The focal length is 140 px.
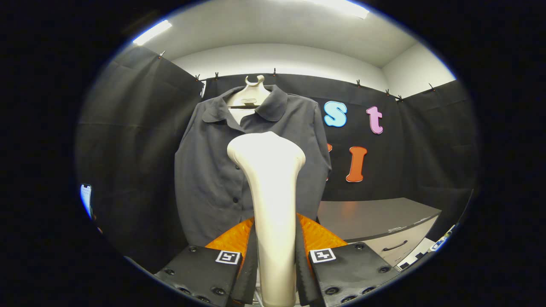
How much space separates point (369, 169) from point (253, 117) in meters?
1.140

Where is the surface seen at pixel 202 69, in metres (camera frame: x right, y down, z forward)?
(-1.085, -1.487, 1.378)

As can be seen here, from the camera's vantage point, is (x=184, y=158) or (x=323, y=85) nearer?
(x=184, y=158)

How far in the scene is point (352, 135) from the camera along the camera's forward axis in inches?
41.79

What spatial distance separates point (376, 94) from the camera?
3.536ft

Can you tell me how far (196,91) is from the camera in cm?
111.1

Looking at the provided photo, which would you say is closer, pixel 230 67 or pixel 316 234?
pixel 316 234

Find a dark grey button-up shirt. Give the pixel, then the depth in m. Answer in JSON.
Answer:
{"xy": [204, 170], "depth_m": 0.346}

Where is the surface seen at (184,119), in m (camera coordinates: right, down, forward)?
(-0.792, -0.392, 0.958)

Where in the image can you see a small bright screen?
(86,198)

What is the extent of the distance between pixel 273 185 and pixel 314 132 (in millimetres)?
290

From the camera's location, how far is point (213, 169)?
13.78 inches

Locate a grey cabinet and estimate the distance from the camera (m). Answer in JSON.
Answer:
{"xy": [375, 217], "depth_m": 0.368}

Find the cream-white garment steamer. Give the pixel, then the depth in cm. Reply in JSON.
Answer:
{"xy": [271, 183], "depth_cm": 11.9}

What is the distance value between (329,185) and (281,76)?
4.067 ft

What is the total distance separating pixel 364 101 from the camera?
1.073 metres

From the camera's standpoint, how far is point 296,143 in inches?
14.06

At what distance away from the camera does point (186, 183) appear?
1.090 feet

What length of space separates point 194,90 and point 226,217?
4.659ft

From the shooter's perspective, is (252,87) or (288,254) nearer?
(288,254)

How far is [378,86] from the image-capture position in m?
1.380

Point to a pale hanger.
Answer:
(251, 91)
